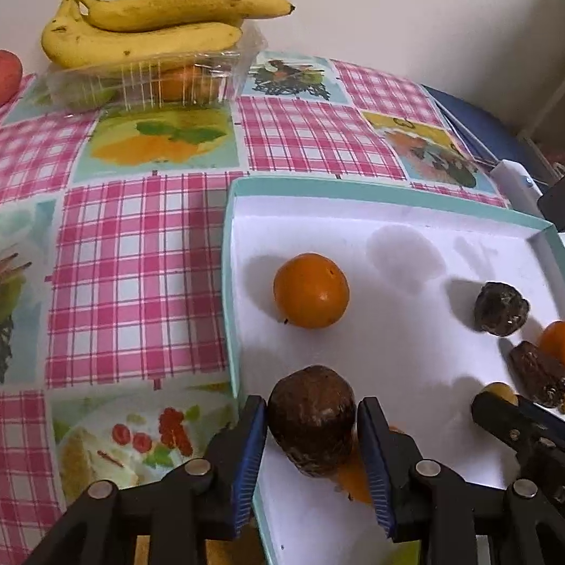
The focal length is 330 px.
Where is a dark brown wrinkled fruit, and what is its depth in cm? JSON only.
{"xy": [310, 406], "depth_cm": 10.7}
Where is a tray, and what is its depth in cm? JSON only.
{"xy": [415, 256], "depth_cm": 20.6}
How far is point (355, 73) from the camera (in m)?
0.316
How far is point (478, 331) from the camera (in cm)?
19.8
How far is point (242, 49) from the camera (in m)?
0.196
